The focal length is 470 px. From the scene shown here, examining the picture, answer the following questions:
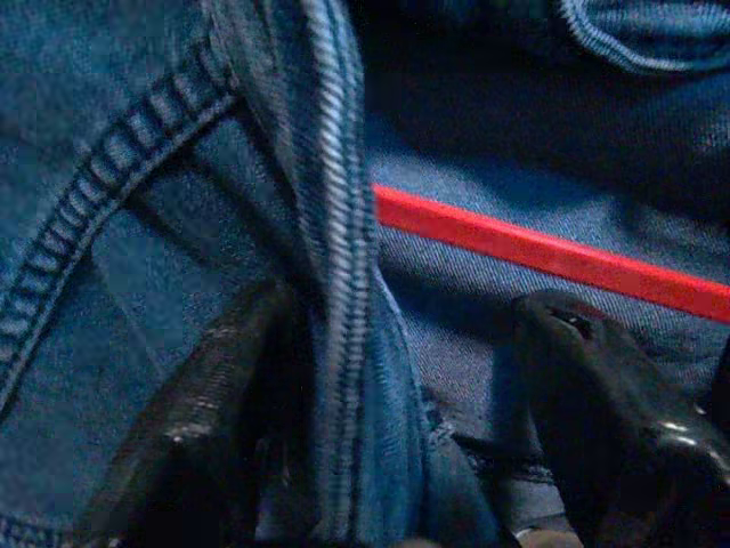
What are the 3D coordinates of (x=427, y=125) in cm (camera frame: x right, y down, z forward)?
(1.2, -3.2, 9.6)

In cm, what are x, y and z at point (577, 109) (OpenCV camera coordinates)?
(4.2, -3.3, 9.1)

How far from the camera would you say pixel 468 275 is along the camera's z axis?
0.341 ft

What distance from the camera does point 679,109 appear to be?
87mm

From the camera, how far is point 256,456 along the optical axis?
0.069m

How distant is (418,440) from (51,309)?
89mm

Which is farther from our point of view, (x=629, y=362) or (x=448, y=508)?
(x=448, y=508)

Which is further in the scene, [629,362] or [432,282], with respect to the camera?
[432,282]

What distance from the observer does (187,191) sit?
3.56 inches

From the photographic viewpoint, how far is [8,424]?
0.362 ft

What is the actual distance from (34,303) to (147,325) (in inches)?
1.08

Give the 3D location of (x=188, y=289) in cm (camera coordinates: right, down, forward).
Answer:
(-4.0, 0.3, 10.2)

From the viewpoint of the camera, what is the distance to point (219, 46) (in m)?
0.087

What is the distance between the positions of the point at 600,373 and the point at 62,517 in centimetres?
12.9

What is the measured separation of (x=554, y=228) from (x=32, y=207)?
0.117 meters

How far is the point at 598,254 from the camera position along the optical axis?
0.337ft

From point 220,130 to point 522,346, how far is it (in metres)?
0.073

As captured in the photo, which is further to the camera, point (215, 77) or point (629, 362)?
point (215, 77)

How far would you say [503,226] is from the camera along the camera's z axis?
0.104 metres

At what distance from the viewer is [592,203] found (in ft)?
0.349

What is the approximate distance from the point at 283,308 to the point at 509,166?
0.058 m
